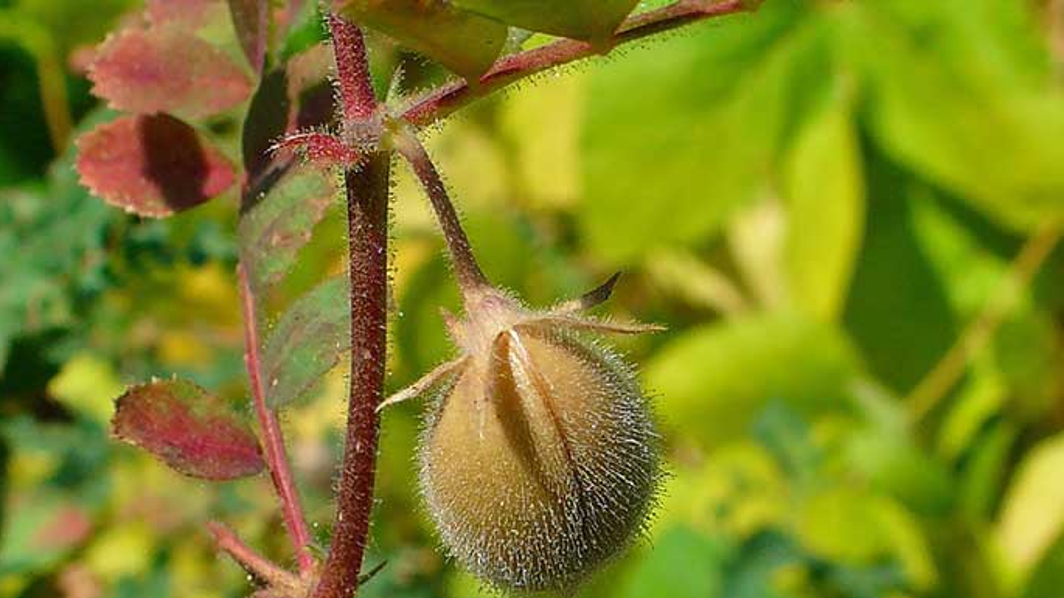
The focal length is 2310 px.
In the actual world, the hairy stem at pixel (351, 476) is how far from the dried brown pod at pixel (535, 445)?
around 1.3 centimeters
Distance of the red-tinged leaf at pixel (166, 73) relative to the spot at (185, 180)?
around 0.8 centimeters
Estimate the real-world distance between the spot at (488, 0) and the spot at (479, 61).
around 1.0 centimeters
